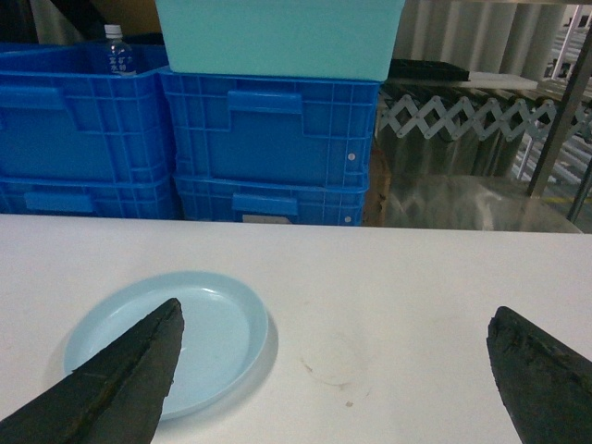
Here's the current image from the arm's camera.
From where the picture was taken, the surface at (165, 17) is about 47.2 centimeters away.
As far as I can tell, the surface at (18, 187) is 57.4 centimeters from the camera.
The surface at (129, 185) lies at roughly 56.3 centimeters from the camera.
